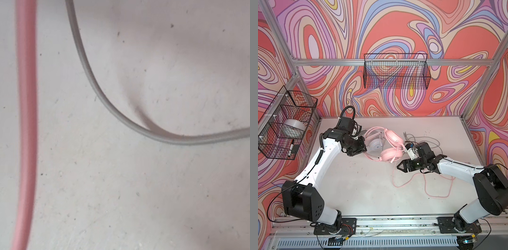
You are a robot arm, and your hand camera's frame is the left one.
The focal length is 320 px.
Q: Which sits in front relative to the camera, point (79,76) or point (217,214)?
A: point (217,214)
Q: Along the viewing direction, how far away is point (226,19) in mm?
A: 167
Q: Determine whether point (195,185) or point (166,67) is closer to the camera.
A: point (195,185)
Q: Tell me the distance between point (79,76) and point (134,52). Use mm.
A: 42
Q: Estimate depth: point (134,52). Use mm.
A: 195
